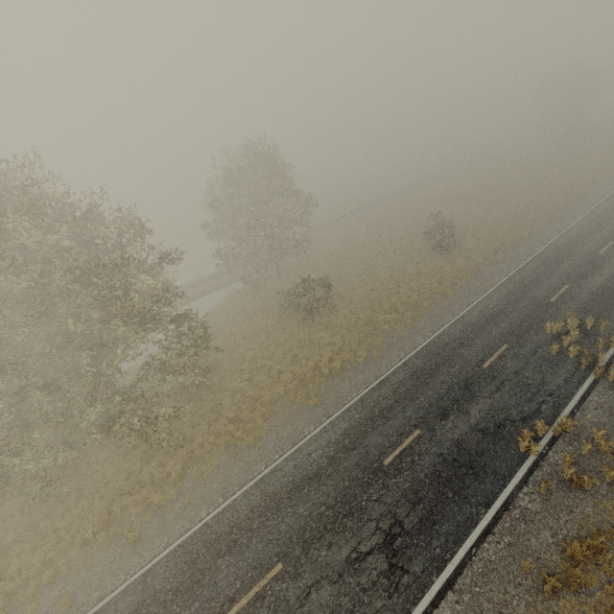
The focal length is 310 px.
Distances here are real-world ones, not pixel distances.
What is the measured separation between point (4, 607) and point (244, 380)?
44.2 feet

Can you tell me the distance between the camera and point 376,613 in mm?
8969

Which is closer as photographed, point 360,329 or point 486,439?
point 486,439

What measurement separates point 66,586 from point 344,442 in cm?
1243

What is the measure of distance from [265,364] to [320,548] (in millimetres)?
12045

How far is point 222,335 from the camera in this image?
87.8ft

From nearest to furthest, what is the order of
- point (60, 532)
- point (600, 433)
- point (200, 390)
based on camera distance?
point (600, 433) < point (60, 532) < point (200, 390)

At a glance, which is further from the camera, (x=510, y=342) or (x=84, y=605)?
(x=510, y=342)

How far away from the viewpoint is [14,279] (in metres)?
11.4

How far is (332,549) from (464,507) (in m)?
4.82

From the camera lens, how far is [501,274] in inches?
918

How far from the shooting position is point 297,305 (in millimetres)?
26281

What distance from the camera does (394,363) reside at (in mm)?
18094

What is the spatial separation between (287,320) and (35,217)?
681 inches

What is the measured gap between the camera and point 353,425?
14.8 metres

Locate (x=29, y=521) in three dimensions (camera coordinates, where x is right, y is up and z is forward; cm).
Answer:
(-1377, -1063, 1522)

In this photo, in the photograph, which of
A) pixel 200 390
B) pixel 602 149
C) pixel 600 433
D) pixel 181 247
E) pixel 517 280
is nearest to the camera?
pixel 600 433

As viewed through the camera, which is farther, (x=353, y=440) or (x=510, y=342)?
(x=510, y=342)

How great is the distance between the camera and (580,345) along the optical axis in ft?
50.2

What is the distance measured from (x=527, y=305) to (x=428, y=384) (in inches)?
355

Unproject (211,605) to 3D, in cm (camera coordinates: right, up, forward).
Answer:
(-315, -986, 1012)

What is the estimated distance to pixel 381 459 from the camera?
1292 centimetres
